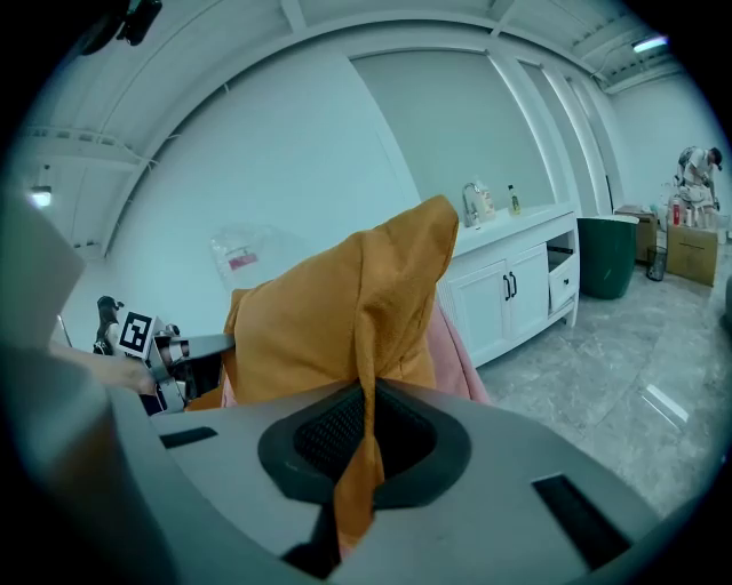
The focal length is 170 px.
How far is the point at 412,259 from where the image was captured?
4.41 inches

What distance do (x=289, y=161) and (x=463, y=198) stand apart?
3.810 feet

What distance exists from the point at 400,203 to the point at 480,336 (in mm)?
883

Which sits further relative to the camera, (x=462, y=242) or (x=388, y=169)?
(x=388, y=169)

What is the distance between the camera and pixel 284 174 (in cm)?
94.8

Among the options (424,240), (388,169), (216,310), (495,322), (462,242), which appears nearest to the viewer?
(424,240)

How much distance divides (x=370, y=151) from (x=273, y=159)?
65.1 centimetres

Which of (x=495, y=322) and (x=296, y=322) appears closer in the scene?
(x=296, y=322)

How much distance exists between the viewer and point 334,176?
37.84 inches

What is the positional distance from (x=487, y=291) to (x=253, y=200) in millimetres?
1500

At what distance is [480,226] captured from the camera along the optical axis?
93.1cm

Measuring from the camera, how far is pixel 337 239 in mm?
1068

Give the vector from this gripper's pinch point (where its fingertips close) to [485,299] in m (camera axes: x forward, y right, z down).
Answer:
(0.576, 0.530, -0.021)

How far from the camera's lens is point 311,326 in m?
0.123

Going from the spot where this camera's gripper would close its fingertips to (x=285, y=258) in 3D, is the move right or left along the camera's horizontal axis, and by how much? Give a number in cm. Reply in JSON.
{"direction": "left", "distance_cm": 55.4}

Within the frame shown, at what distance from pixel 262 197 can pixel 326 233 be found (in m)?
0.535

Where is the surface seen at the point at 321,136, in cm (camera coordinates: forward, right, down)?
(88.3, -30.1, -102.4)

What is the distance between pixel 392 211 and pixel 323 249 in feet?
1.661

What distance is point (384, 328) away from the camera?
0.356 feet

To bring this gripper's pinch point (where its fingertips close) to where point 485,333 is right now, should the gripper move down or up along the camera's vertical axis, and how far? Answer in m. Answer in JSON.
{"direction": "down", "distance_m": 0.142}

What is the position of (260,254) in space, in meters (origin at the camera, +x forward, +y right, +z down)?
(0.951, -0.663, -0.237)

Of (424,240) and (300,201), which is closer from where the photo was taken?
(424,240)

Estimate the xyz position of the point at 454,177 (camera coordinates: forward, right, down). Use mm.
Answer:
(1048, 633, -841)

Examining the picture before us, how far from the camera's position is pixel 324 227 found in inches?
41.30

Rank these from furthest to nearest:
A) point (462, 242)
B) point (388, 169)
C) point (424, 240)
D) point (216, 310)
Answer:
point (216, 310)
point (388, 169)
point (462, 242)
point (424, 240)

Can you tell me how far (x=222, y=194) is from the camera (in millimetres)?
961

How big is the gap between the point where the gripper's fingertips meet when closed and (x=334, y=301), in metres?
0.052
